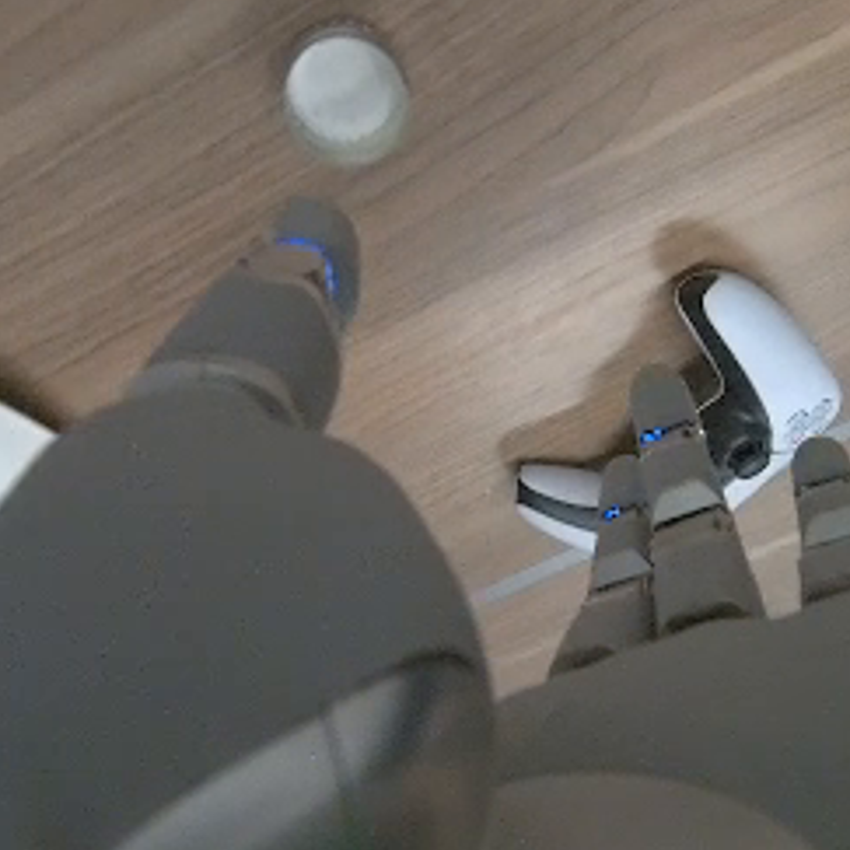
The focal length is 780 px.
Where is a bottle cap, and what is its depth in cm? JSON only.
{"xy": [341, 96], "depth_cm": 25.1}
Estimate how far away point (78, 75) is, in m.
0.239
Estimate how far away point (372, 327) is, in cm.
33.7
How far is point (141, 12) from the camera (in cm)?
23.1
